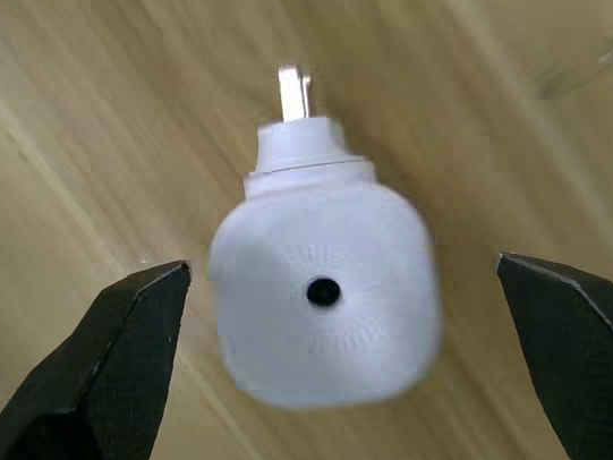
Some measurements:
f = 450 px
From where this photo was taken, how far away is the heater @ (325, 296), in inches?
Around 3.8 inches.

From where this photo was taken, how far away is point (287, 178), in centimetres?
I'd say 10.0 centimetres.

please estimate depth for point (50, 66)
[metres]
Maybe 0.129 metres.

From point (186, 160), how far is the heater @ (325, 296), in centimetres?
My estimate is 6.3 centimetres.

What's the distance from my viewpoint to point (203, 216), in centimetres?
13.1 centimetres from the camera.

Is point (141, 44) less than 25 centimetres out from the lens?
Yes.

